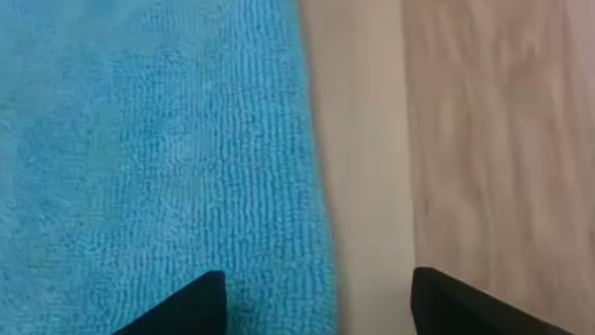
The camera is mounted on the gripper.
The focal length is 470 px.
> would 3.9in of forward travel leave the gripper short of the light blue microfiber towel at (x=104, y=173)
No
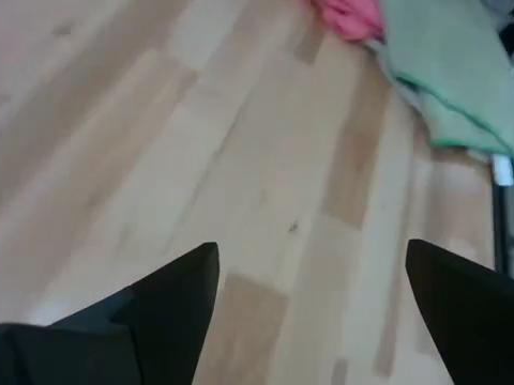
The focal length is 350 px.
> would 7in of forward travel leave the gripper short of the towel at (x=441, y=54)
Yes
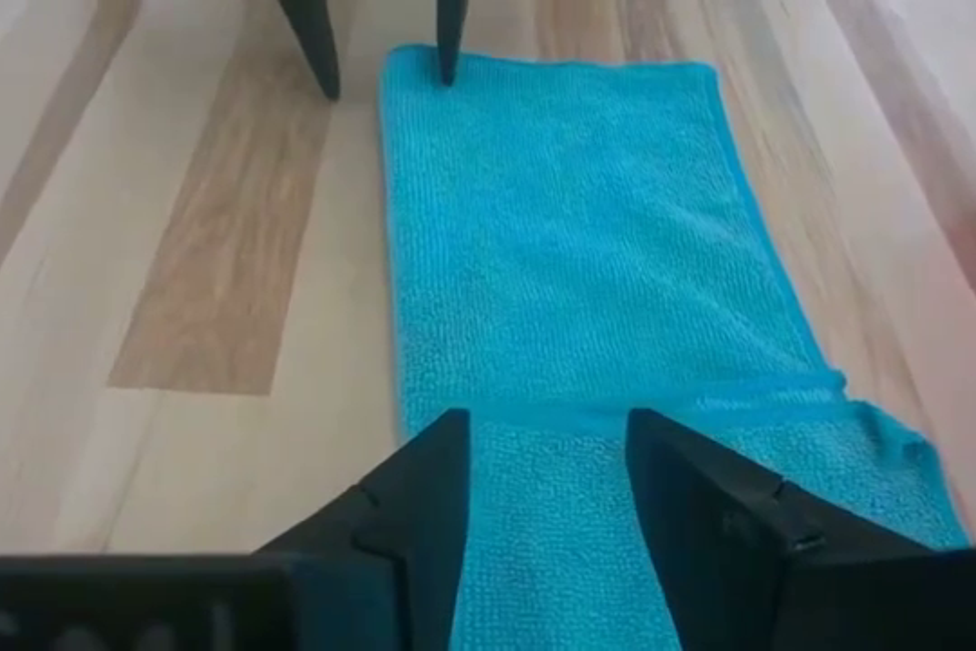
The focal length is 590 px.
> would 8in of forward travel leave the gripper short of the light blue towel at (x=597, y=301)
No
